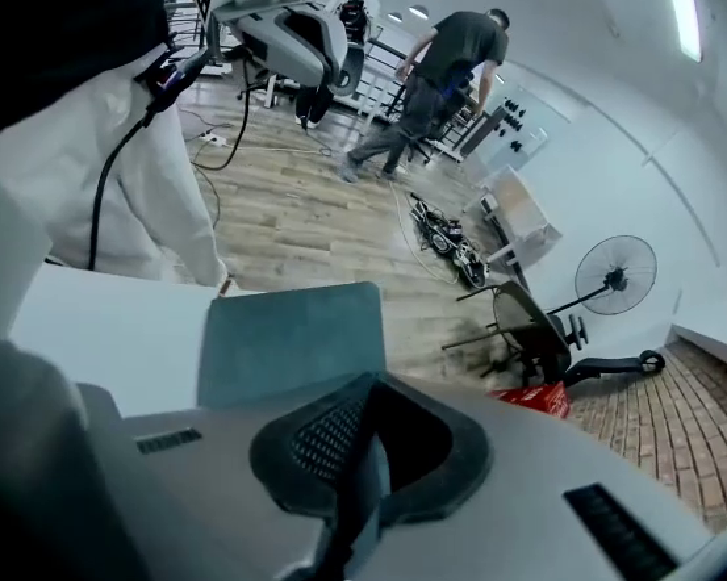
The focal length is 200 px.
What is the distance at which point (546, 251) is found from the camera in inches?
71.01

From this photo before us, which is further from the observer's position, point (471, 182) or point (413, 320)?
point (471, 182)

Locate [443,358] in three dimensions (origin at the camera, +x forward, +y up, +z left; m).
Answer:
(1.198, -0.444, -0.511)

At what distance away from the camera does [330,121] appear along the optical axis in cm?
194.5

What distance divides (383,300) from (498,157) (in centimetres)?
351.4

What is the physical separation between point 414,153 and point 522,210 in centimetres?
174.1

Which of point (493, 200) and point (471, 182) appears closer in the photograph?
point (493, 200)

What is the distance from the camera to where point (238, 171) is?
1.168m

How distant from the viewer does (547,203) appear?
1741 mm

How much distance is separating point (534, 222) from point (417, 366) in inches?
66.75

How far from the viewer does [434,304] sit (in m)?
1.365

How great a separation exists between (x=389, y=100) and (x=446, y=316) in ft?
11.264

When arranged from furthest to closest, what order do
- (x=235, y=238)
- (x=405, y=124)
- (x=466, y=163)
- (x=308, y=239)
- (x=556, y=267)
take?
(x=466, y=163), (x=556, y=267), (x=405, y=124), (x=308, y=239), (x=235, y=238)

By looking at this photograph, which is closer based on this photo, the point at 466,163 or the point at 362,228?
the point at 362,228

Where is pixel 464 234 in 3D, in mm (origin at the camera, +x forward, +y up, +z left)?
(1987, 615, -1116)

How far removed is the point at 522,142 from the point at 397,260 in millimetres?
3180

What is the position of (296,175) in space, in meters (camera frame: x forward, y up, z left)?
(1.360, 0.871, 0.526)

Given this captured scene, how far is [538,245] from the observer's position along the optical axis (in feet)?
5.777

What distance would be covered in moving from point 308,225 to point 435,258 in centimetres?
103.5

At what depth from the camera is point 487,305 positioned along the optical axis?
1603mm

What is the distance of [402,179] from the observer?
1942mm

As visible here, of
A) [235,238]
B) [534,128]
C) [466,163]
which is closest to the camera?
[235,238]

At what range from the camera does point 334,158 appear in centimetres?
162.5
